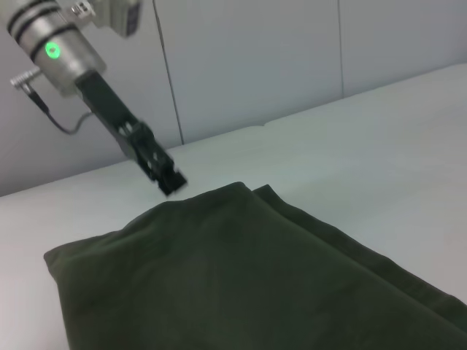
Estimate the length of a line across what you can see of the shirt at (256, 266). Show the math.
Real size: about 34.2 cm
Edges: (47, 266), (398, 266)
Size in pixels = 398 - 47 = 351 px
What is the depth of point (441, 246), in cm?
38.8
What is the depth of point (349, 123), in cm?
78.3
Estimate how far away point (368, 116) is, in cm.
80.3
